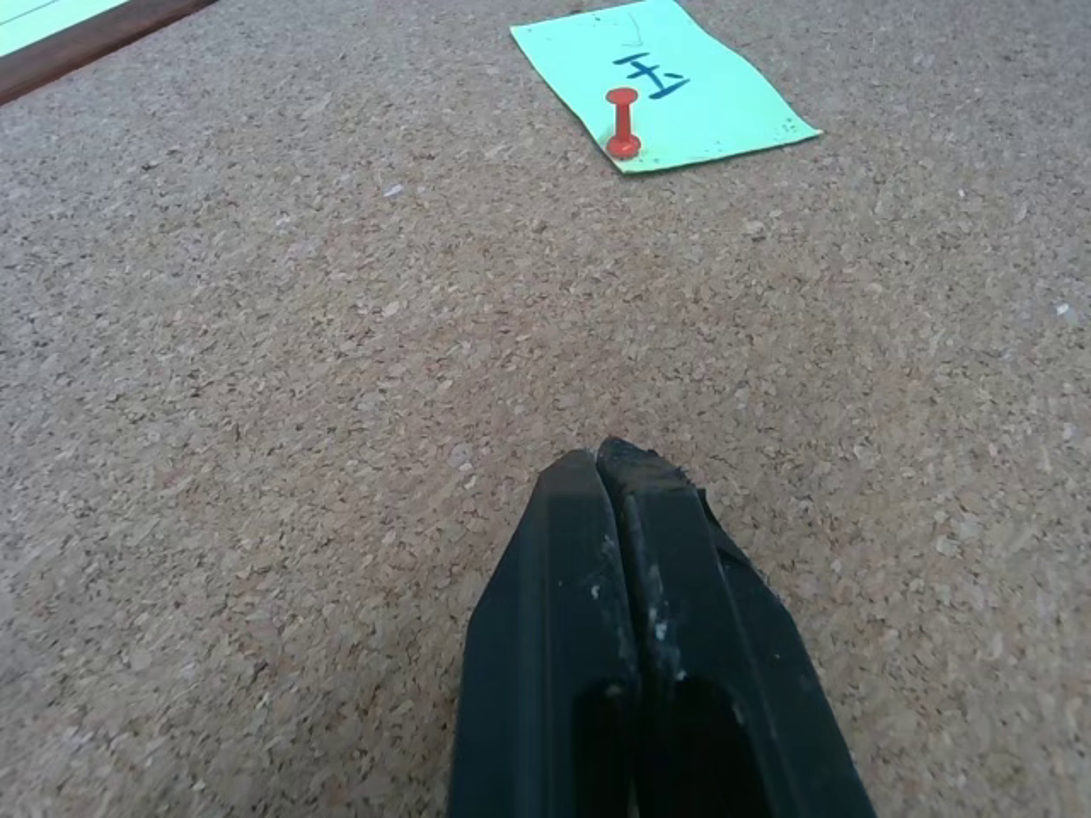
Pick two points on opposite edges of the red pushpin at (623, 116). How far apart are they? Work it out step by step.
Real size ≈ 1.5 cm
Opposite edges: (623, 87), (623, 159)
Size in pixels = 159 − 87 = 72 px
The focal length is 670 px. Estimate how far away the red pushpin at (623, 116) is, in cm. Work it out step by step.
Depth = focal length × real size ÷ size in pixels = 670 × 1.5 ÷ 72 = 14.0 cm
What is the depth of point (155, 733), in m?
0.084
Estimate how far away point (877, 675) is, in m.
0.087
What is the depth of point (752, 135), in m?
0.155
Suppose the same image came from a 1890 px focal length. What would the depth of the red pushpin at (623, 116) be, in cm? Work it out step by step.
Depth = focal length × real size ÷ size in pixels = 1890 × 1.5 ÷ 72 = 39.4 cm
